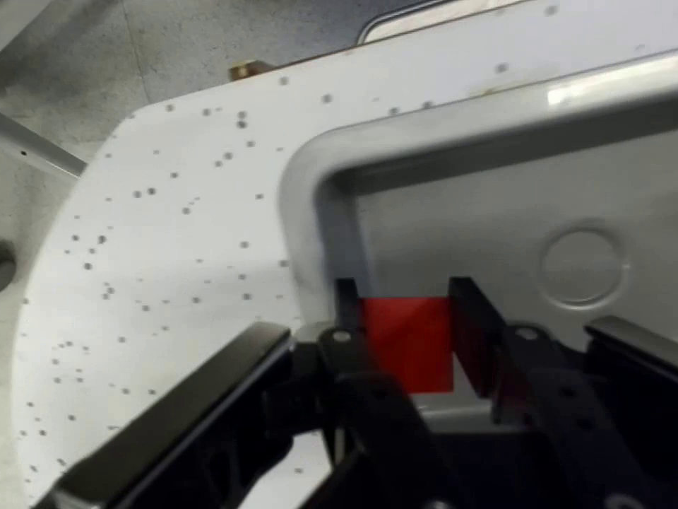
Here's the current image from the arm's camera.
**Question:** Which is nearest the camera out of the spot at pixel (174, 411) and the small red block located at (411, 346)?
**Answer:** spot at pixel (174, 411)

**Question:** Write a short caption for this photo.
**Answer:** Gripper holding a red block over a tray

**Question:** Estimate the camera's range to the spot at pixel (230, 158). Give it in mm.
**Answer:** 199

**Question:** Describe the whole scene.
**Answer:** A black gripper holds a red block above a gray metal tray or basin. The tray is on a white surface dotted with gray spots, with a curved edge on the left. A grayish floor is visible beyond the surface.

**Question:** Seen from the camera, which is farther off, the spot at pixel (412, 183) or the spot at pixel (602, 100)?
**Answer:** spot at pixel (412, 183)

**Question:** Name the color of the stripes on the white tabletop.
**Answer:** It has gray spots, not stripes.

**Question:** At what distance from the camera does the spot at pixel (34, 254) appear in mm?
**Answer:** 846

